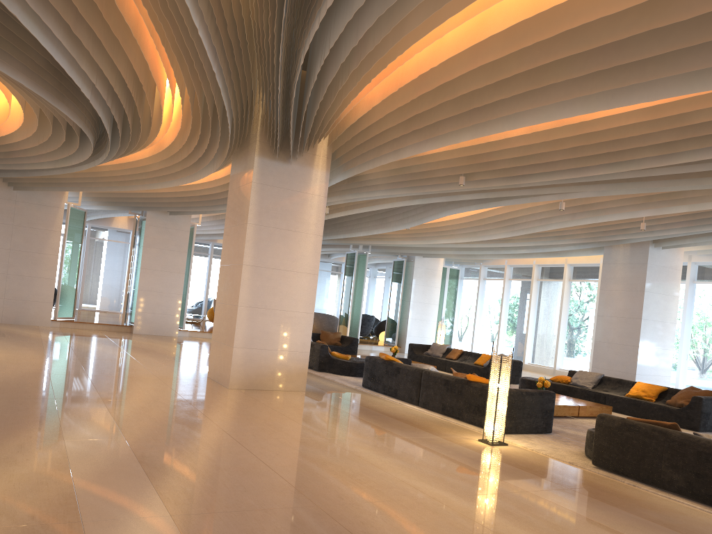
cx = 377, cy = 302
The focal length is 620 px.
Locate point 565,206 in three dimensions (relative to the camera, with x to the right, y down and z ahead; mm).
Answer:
(3575, -1818, 11707)

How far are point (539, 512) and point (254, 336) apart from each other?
18.7 ft

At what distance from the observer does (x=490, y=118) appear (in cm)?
664

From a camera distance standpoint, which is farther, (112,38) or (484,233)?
(484,233)

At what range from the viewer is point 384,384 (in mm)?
10331

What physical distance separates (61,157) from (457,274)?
15.3 m

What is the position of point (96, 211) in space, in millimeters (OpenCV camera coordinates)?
(-9493, -3070, 20827)

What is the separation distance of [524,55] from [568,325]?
1449cm

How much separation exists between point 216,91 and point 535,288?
49.8 feet

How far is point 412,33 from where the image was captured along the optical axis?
19.1 ft

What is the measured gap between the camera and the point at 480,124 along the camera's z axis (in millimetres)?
7046

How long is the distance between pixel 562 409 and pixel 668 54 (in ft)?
20.0

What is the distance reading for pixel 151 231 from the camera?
1768cm

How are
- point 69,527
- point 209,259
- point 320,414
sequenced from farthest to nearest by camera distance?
1. point 209,259
2. point 320,414
3. point 69,527

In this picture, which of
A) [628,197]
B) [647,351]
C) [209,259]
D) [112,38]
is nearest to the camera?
[112,38]

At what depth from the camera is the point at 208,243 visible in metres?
26.1

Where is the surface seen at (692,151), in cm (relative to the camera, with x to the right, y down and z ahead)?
(361, -173, 708)

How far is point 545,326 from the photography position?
19.9 metres

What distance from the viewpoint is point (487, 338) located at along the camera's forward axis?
73.3 feet

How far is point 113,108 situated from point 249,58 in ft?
7.49

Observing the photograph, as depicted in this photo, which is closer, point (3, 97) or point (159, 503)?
point (159, 503)

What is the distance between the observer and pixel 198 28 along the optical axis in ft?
16.4

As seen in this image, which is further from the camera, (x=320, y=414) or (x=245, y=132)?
(x=245, y=132)
